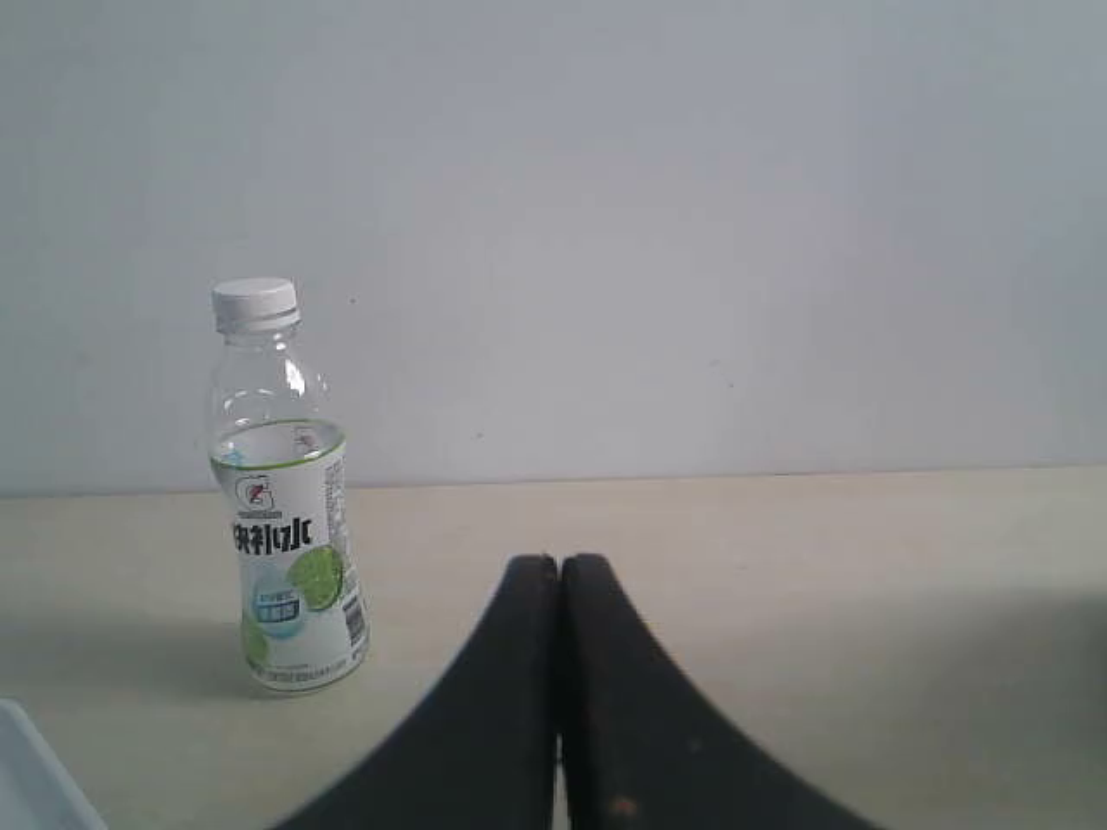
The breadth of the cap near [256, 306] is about 39 mm.
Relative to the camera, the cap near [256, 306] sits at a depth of 409 mm.
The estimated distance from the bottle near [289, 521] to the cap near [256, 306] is 108 mm.
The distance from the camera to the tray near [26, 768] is 438 mm.
